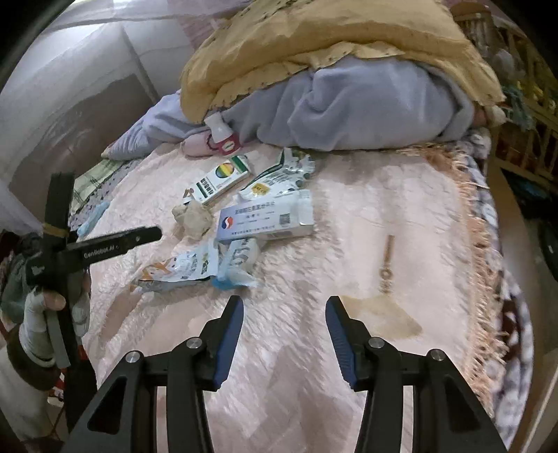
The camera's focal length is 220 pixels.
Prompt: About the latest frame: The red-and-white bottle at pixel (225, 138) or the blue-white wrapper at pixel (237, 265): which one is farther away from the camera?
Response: the red-and-white bottle

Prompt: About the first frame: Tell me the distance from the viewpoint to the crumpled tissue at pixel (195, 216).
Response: 29.5 centimeters

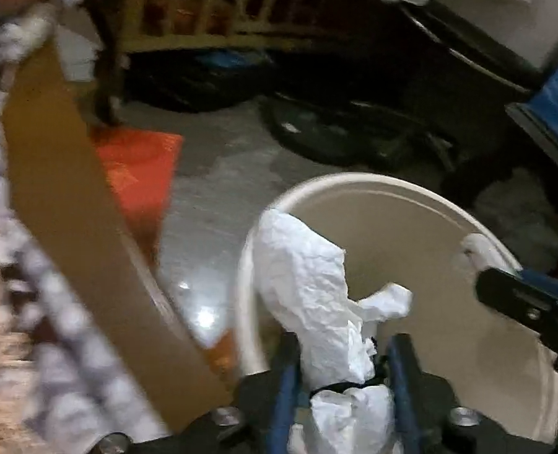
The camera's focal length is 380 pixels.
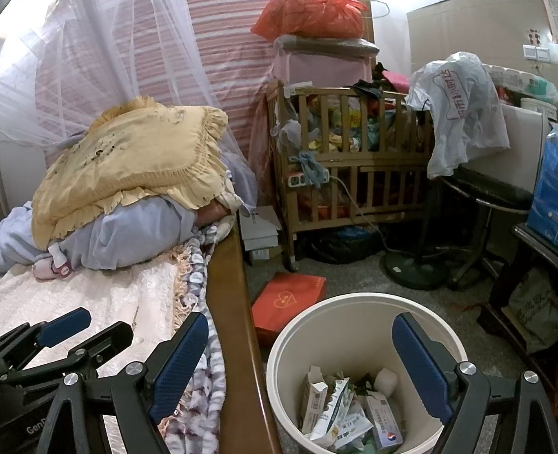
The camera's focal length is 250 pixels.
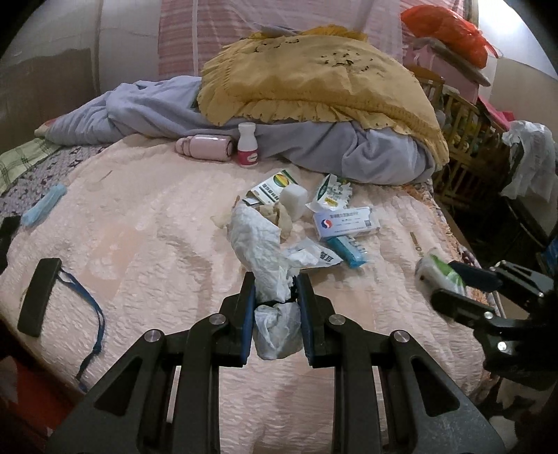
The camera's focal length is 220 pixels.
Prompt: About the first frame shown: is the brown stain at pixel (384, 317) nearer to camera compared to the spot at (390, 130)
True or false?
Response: true

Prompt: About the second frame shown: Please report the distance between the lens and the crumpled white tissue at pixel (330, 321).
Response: 11.5 centimeters

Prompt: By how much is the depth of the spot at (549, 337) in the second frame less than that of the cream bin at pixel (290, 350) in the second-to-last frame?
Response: 20.7 centimeters

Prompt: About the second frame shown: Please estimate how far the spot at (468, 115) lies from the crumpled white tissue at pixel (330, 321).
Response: 122.9 centimeters

